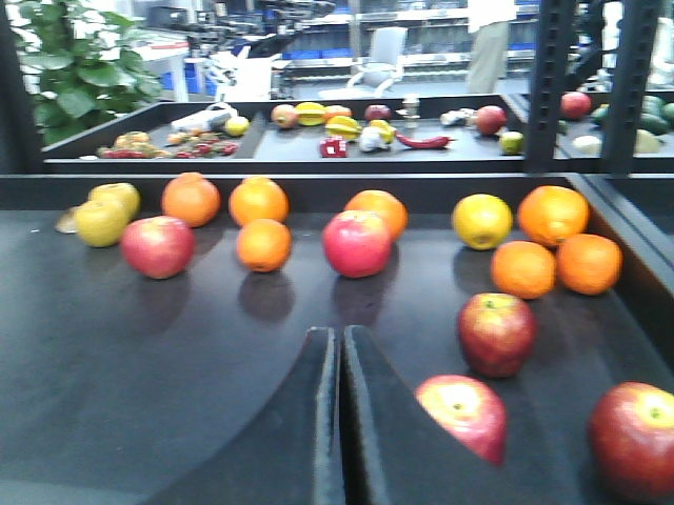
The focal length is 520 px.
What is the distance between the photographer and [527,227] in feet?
2.59

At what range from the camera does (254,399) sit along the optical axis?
470mm

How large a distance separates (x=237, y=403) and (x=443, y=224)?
1.715 ft

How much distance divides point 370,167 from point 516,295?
47.0 centimetres

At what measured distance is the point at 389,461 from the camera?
6.7 centimetres

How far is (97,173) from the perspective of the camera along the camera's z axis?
112.8 cm

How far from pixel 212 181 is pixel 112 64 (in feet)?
5.76

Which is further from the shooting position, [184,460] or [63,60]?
[63,60]

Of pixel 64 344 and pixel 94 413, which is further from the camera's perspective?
pixel 64 344

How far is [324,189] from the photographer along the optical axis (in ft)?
3.15

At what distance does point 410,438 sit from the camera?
0.07 m

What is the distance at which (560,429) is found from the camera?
432 millimetres

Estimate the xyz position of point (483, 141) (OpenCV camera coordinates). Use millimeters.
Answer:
(403, -256, 1401)

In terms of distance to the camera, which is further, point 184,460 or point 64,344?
point 64,344

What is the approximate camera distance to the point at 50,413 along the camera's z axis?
0.51 metres

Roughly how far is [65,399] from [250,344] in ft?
0.62

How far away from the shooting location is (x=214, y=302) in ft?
2.26

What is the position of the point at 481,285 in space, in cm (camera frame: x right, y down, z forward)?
(19.8, 6.6, 69.8)

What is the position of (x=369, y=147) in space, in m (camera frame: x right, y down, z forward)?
(0.092, -0.232, 1.356)

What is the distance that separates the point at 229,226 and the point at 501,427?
0.66m

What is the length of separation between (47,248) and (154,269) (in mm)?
271

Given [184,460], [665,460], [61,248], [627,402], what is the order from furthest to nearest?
[61,248], [184,460], [627,402], [665,460]

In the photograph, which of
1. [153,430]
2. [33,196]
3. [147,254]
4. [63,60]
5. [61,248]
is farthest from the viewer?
[63,60]
